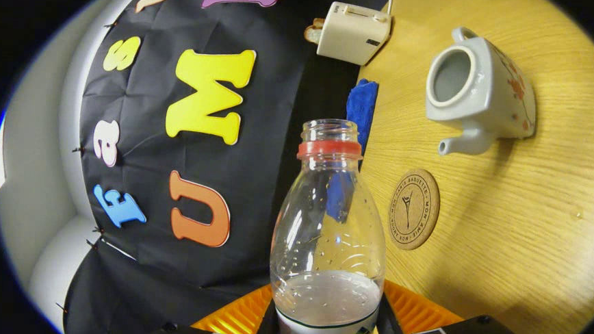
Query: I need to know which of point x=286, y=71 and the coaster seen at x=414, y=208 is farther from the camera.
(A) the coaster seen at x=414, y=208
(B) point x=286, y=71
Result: (B) point x=286, y=71
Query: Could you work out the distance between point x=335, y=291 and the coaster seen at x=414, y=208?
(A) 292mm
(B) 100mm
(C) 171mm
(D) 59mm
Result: (C) 171mm
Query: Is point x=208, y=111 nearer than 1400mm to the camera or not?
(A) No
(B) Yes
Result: (B) Yes
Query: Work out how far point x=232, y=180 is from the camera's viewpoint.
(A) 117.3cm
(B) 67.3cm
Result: (B) 67.3cm
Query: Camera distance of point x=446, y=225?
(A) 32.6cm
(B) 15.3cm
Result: (B) 15.3cm
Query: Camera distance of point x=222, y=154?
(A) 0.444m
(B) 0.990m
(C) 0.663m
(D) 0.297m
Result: (C) 0.663m
